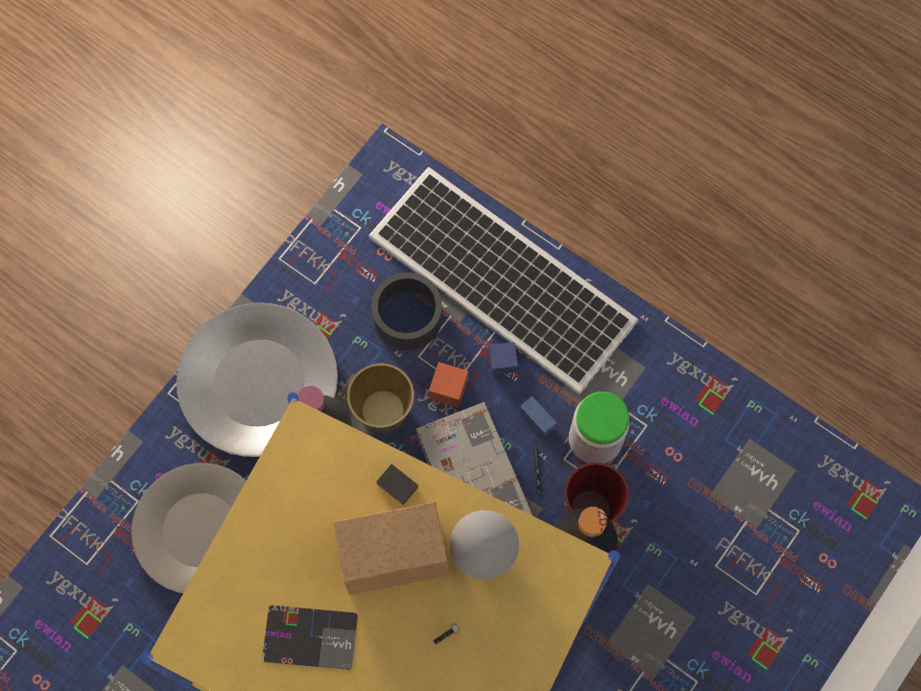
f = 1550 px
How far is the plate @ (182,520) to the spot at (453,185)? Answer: ~0.58 metres.
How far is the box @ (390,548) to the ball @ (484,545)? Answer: ~0.09 metres.
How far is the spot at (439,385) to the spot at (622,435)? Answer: ~0.25 metres.
